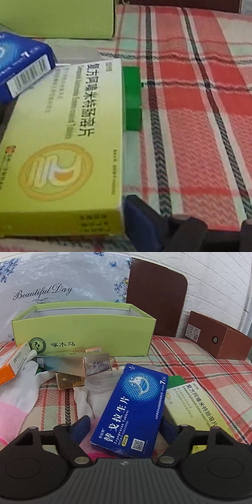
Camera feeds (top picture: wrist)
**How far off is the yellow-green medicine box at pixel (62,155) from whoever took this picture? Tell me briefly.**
I'd say 14.6 cm.

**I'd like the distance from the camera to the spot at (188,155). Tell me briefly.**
21.9 cm from the camera.

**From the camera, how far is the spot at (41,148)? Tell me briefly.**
Roughly 15.0 cm.

